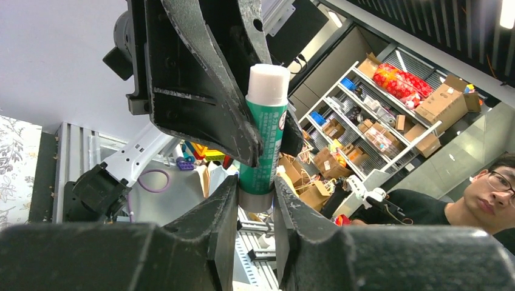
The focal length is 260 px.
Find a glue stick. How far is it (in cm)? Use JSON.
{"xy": [269, 81], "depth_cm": 10.9}
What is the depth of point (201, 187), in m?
0.896
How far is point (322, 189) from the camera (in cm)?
278.5
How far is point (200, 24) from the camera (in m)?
0.130
